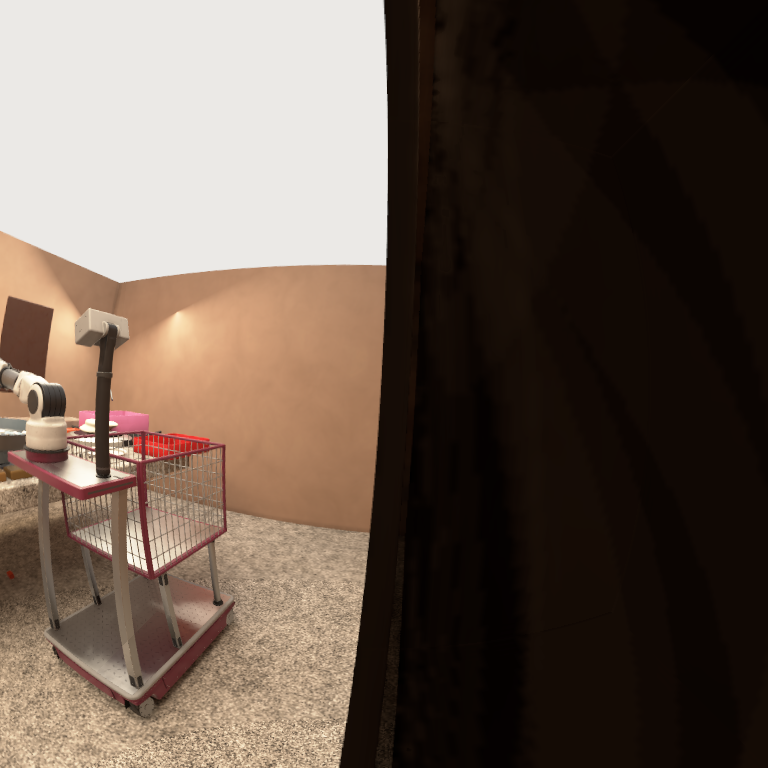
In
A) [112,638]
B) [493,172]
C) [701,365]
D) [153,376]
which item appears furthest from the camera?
[153,376]

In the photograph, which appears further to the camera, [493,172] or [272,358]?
[272,358]

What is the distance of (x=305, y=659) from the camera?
106.3 cm

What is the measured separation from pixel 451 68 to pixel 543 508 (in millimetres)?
580

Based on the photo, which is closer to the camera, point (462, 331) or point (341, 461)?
point (462, 331)

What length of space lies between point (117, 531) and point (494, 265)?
1042 mm

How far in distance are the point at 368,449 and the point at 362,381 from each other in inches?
21.98

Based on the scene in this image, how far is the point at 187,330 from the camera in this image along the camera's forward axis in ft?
9.54

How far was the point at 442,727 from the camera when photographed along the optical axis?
6.33 inches

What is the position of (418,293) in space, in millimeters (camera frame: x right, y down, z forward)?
(291, -762, 2756)

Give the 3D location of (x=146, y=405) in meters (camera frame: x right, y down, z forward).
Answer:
(-2.475, 0.224, 2.902)

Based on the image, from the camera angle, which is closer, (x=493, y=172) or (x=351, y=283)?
(x=493, y=172)

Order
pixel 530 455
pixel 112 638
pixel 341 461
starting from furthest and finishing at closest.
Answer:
1. pixel 341 461
2. pixel 112 638
3. pixel 530 455

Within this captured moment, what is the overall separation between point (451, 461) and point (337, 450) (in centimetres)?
247.9

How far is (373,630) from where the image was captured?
2.7 cm

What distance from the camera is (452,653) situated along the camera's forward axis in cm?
19.3

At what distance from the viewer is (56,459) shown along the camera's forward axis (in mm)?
656

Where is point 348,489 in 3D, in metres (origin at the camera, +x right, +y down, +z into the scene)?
(-0.296, 0.879, 2.703)

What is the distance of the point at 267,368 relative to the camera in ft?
9.24

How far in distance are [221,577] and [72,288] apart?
3197 mm

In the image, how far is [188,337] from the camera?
290.1 centimetres

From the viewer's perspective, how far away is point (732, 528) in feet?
0.09

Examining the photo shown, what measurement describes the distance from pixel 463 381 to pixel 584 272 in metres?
0.22
